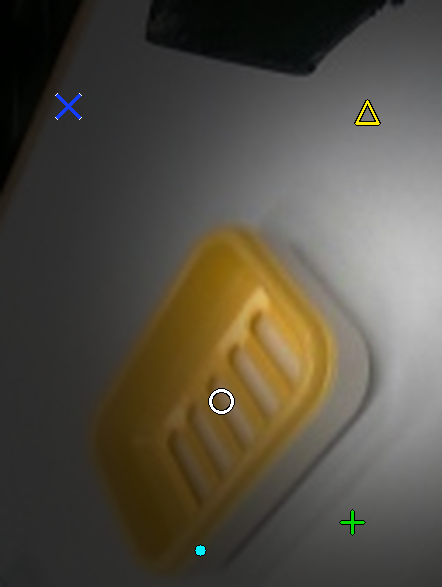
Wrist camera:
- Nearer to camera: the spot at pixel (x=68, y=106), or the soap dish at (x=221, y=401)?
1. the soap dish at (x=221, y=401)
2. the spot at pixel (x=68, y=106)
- 1. the soap dish at (x=221, y=401)
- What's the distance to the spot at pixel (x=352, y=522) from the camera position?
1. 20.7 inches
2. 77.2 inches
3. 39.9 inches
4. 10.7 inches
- 4. 10.7 inches
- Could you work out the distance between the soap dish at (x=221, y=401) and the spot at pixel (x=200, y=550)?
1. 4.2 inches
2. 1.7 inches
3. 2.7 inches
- 3. 2.7 inches
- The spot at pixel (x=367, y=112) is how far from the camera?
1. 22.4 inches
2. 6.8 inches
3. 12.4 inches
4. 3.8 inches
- 3. 12.4 inches
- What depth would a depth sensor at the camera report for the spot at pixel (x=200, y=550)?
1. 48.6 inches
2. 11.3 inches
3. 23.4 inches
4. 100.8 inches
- 2. 11.3 inches
